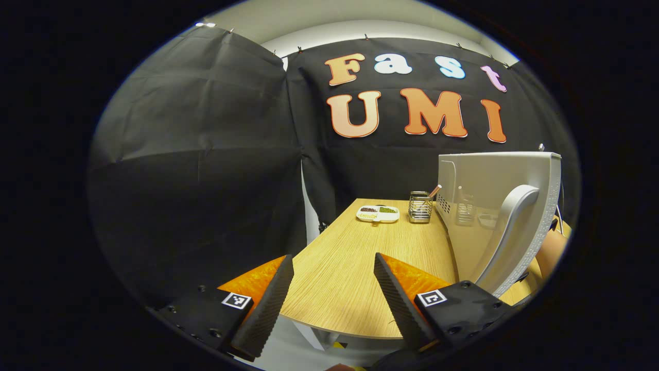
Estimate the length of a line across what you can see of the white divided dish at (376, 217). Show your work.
True span ≈ 17.2 cm
Edges: (356, 212), (399, 214)
Span in pixels = √((399 − 356)² + (214 − 212)²) = 43 px
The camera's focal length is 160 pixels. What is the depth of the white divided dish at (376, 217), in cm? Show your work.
Distance = focal length × true span ÷ span in pixels = 160 × 17.2 ÷ 43 = 64.0 cm
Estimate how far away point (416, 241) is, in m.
0.387
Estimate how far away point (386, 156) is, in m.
0.869
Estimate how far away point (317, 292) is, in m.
0.232
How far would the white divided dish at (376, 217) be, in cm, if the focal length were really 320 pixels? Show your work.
Distance = focal length × true span ÷ span in pixels = 320 × 17.2 ÷ 43 = 128.0 cm
